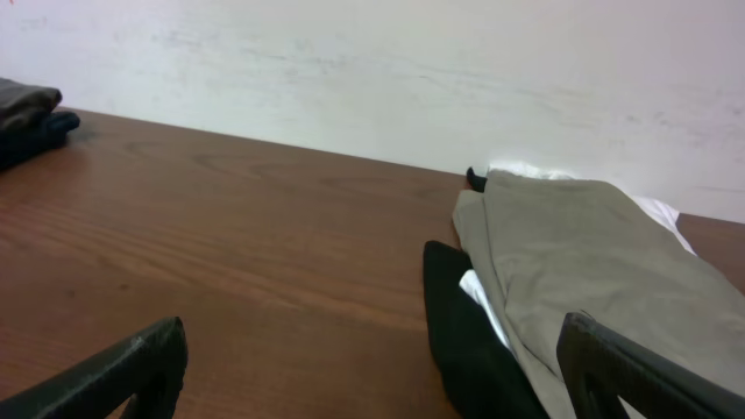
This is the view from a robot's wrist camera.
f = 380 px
Query: Compute the distance along the gripper's forward axis from the finger tips to the black cloth at (467, 338). In meters, please. Leave out the unit.
Result: 0.168
